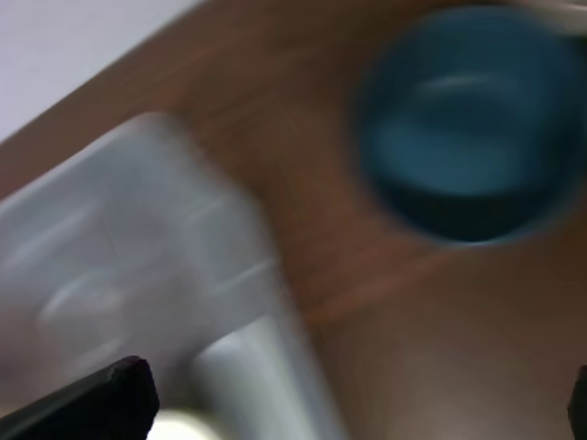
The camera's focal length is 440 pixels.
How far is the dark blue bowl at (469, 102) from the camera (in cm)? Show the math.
Physical size: about 16.4 cm
Edge pixels: (354, 114), (581, 132)
Size in the image = sqrt((581 - 354)^2 + (132 - 114)^2) = 228 px
Distance from the camera = focal length * physical size / size in the image = 440 * 16.4 / 228 = 31.6 cm
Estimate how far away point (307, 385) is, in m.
0.357
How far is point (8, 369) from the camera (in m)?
0.435
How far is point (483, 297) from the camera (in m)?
0.334
